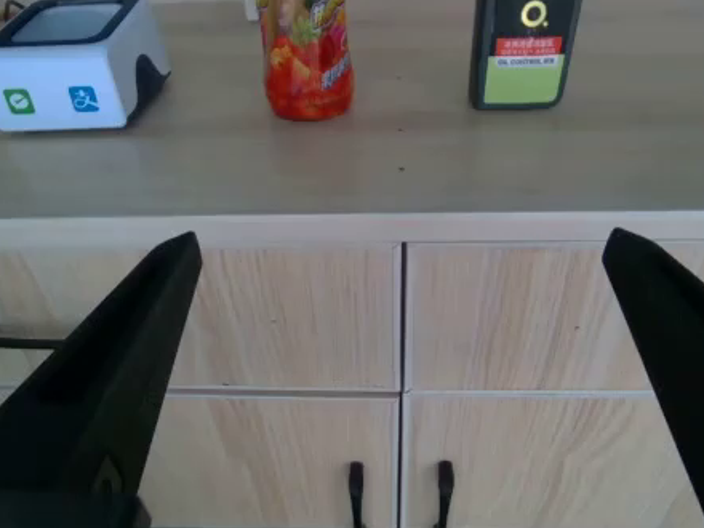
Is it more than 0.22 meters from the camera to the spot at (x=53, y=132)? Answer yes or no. Yes.
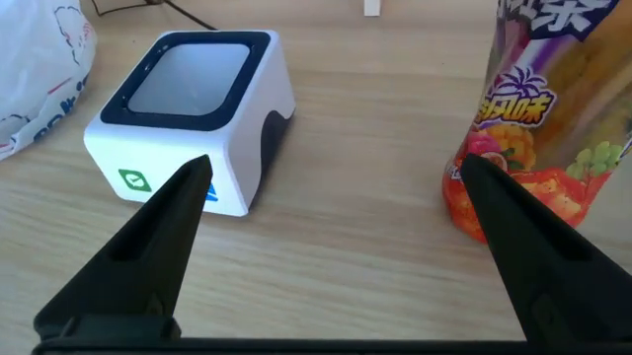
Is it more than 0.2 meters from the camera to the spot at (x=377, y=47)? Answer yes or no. Yes.
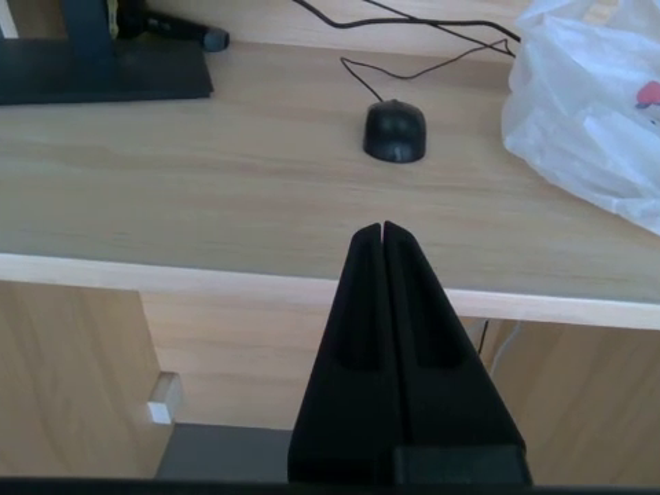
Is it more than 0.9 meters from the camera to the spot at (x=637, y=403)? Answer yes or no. No.
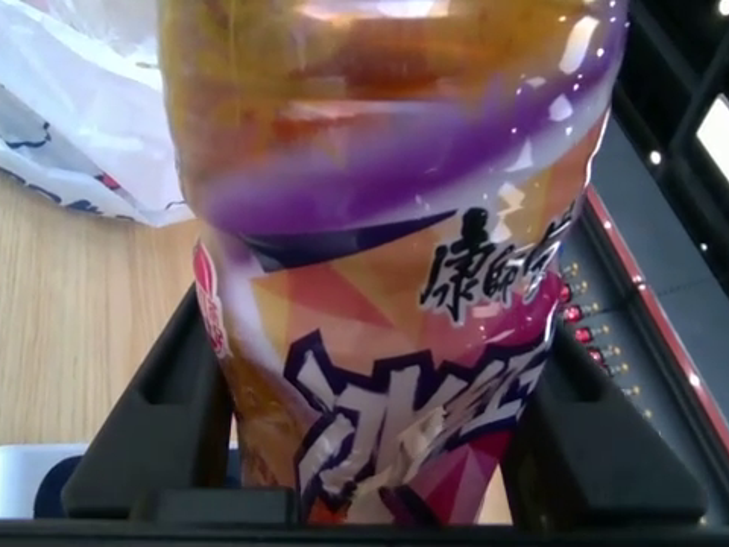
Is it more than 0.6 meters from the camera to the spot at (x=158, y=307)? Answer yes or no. No.
